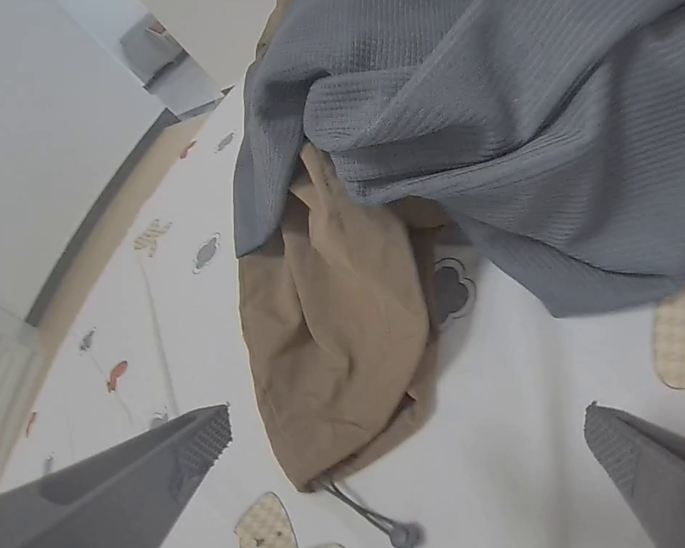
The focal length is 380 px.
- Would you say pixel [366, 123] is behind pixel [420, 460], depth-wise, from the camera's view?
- No.
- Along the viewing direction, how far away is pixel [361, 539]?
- 7.0 inches.
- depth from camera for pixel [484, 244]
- 6.5 inches.
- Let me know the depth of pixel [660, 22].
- 3.5 inches.
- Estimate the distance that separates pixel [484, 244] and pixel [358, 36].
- 4.2 inches.
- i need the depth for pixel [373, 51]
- 5.3 inches.
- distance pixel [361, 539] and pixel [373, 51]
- 9.1 inches.
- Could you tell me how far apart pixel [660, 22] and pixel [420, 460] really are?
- 8.7 inches.
